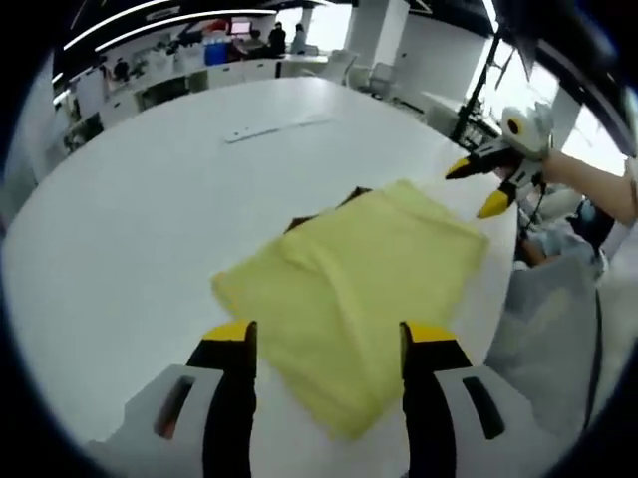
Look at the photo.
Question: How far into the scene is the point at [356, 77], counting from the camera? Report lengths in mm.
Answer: approx. 2578 mm

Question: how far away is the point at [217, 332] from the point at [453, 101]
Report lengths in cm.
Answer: approx. 350.7 cm

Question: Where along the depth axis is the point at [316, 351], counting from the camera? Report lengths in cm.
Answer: approx. 16.9 cm

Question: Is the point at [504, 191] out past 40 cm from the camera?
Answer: nope

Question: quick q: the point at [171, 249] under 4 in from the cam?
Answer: nope

